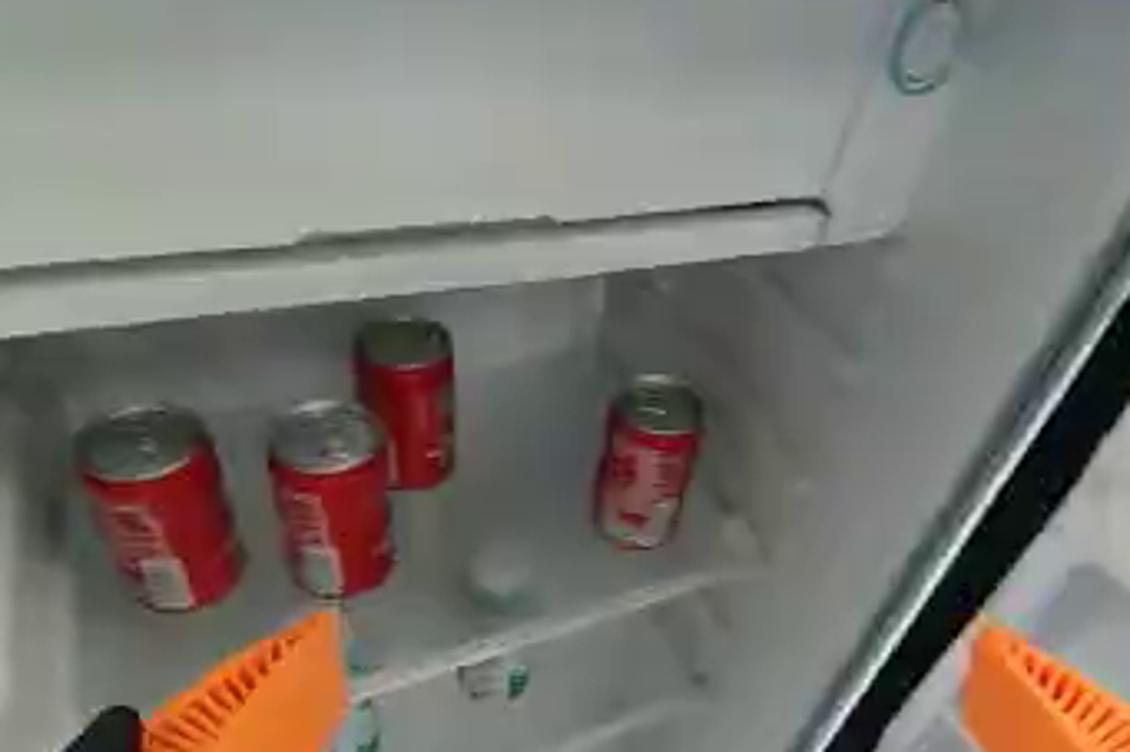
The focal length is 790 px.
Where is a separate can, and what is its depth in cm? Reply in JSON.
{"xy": [654, 419], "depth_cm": 45.0}
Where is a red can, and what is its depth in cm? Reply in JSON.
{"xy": [147, 462], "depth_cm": 36.5}
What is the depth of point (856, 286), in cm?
39.7
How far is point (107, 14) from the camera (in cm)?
17.6
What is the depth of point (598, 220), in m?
0.299
